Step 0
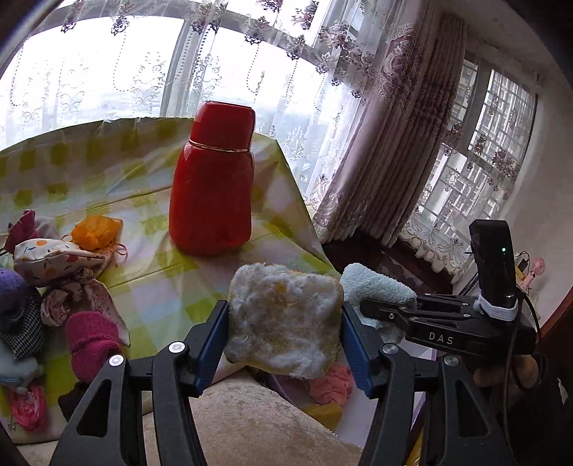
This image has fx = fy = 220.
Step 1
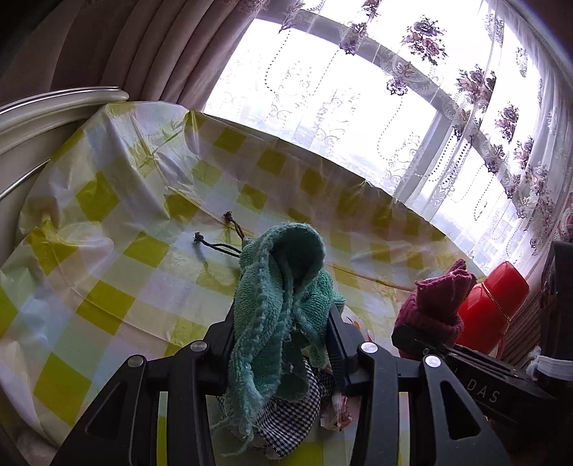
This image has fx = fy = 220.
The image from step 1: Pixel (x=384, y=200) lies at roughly 21.4 inches from the camera.
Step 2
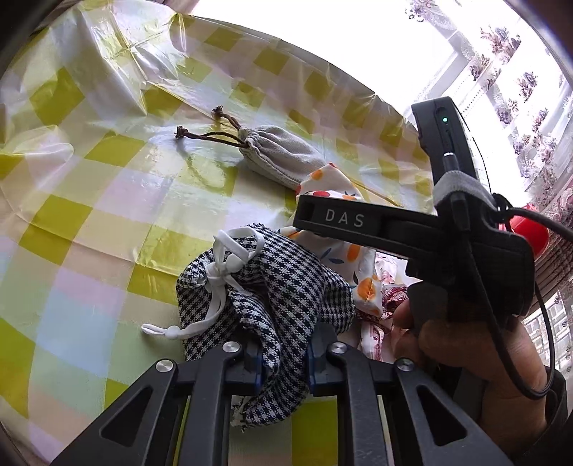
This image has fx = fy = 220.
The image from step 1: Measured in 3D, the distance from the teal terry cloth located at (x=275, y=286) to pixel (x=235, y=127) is 19.5 inches.
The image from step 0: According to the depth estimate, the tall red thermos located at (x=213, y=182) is 10.6 inches from the camera.
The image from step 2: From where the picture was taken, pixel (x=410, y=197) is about 17.1 inches away.
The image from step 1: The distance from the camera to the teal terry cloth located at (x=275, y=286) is 3.5 inches.
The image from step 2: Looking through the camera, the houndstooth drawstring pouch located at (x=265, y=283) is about 3.7 inches away.
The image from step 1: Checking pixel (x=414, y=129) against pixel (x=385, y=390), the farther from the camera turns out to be pixel (x=414, y=129).
